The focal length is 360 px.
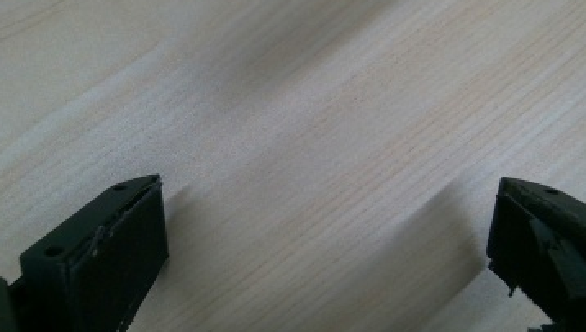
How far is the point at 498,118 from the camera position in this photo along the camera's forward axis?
4.44 inches

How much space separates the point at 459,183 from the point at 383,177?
0.024 m

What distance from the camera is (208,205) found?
106 mm

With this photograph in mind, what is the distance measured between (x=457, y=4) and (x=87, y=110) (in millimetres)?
124

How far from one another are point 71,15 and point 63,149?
0.144 ft

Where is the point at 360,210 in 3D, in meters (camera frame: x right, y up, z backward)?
(0.021, -0.013, -0.107)

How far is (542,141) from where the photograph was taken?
112 millimetres

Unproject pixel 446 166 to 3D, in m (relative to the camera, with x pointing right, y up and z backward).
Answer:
(0.048, 0.000, -0.110)

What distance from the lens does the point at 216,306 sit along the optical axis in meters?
0.101

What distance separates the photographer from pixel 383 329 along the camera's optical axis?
101 millimetres

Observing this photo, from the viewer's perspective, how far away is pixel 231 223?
0.346ft

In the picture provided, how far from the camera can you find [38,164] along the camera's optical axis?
0.107 metres

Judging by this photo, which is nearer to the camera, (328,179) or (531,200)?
(531,200)

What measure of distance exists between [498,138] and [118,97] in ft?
0.393

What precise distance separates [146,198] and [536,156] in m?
0.114

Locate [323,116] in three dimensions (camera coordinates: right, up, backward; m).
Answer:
(0.009, 0.015, -0.111)

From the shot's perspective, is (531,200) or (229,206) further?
(229,206)

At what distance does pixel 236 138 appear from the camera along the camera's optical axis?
0.110 m

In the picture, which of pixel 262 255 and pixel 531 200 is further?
pixel 262 255

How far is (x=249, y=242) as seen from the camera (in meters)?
0.105

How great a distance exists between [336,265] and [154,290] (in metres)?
0.053
